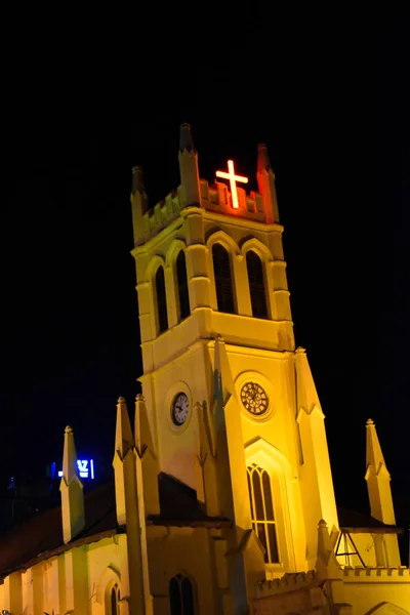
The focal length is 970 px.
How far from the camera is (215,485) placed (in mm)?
43656

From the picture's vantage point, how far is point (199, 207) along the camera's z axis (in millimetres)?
50469

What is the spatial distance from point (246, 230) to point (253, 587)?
19509 millimetres

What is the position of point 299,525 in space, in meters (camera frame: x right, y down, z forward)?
(4.48, 10.29, 45.78)

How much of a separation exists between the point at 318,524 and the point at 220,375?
8.10m

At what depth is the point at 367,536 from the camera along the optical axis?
47125 millimetres

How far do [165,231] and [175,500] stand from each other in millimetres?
15439

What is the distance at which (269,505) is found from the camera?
46062 millimetres

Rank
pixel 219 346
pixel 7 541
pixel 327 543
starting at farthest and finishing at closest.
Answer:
pixel 7 541, pixel 219 346, pixel 327 543

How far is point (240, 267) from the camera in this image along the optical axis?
168 ft

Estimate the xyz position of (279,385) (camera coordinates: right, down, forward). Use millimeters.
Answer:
(3752, 3959, 48938)

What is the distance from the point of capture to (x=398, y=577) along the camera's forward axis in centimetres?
3984

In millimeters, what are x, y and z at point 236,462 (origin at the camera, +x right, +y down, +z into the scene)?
(1413, 7019, 43812)

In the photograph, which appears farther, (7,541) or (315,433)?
(7,541)

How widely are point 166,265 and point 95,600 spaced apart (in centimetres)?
1773

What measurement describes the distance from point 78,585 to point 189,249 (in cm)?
1732

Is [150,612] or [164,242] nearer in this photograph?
[150,612]

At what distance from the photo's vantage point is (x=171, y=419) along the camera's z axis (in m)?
48.8

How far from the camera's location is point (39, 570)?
154 feet

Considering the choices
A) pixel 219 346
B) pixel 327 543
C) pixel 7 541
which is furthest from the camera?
pixel 7 541

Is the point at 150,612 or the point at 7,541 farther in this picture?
the point at 7,541

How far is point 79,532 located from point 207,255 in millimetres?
15226

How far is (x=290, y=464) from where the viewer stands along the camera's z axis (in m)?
47.1
